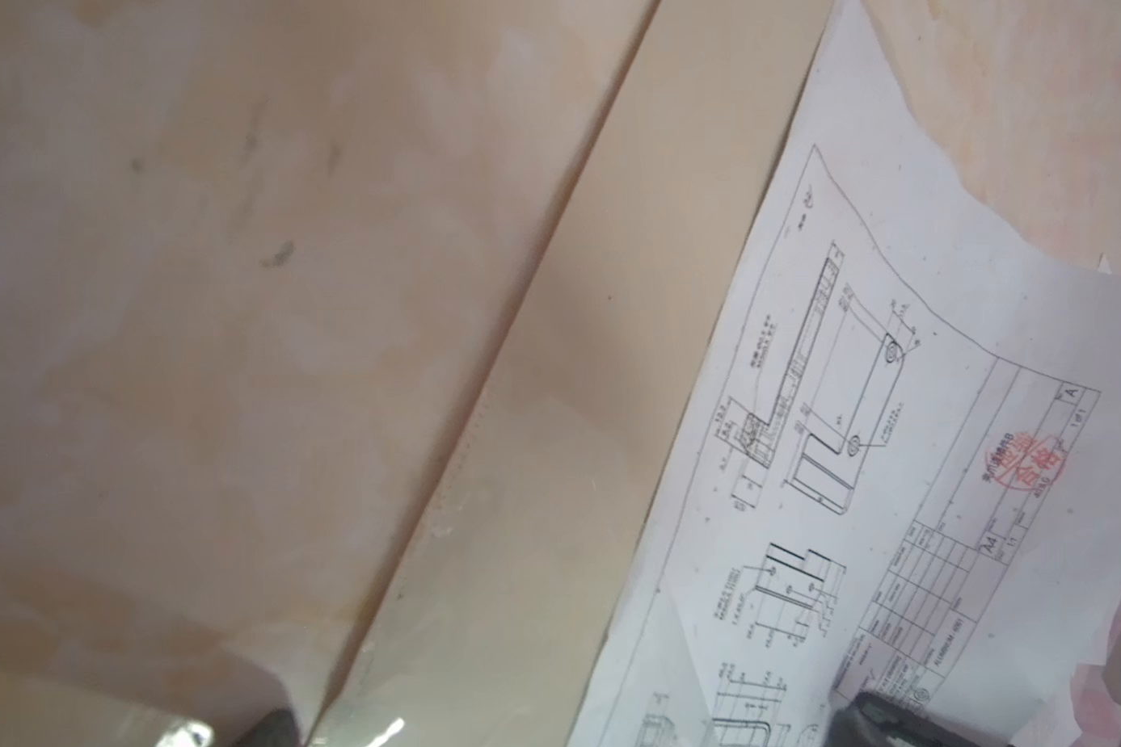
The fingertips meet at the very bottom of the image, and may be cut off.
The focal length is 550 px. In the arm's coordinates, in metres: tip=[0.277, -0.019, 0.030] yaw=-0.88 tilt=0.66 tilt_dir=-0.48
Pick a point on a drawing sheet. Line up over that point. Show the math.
Drawing sheet: pixel (955, 407)
Spot straight below the gripper: (478, 660)
Offset right in the picture ≈ 0.229 m
Offset up in the picture ≈ 0.027 m
Picture right, in the arm's axes = (cos(yaw), sin(yaw)) = (cos(-0.88), sin(-0.88)) = (0.637, -0.771)
Picture up, in the arm's axes = (-sin(yaw), cos(yaw)) = (0.771, 0.637)
Move = offset right · picture right + offset up · picture up = 0.229 · (0.637, -0.771) + 0.027 · (0.771, 0.637) = (0.167, -0.159) m
New position = tip + move = (0.277, -0.019) + (0.167, -0.159) = (0.444, -0.178) m
Distance to move = √(0.167² + (-0.159)²) = 0.231 m
Already lined up (within 0.02 m)? 0.231 ≥ 0.02, so no
